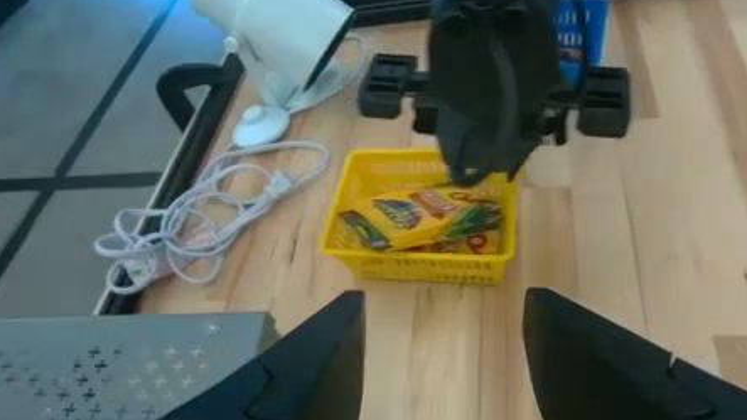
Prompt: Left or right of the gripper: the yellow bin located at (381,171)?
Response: left

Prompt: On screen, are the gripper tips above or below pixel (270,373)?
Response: above

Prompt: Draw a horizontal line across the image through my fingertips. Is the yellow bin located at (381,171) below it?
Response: no

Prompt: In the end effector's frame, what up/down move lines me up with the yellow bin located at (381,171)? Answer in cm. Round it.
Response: down 8

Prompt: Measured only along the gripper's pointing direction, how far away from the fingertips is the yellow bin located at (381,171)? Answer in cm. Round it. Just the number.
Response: 39

